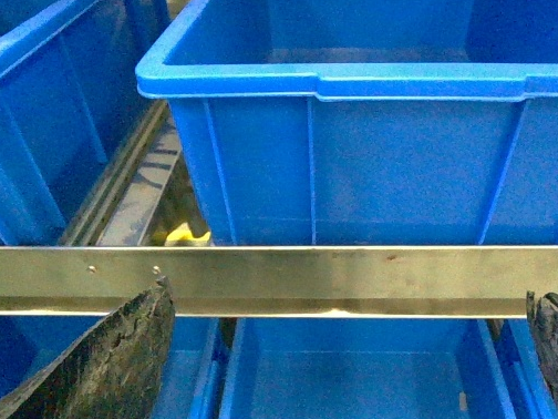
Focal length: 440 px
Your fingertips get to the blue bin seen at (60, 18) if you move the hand 230 mm to the left, 21 mm up and 334 mm forward.
